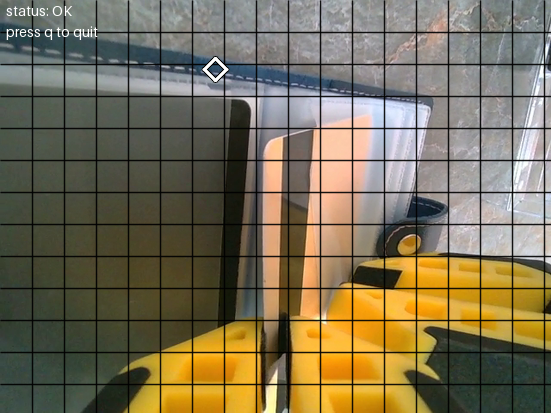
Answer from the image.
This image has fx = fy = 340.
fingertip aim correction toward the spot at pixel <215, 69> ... left 14 mm / up 67 mm
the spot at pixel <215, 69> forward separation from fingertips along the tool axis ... 12 mm
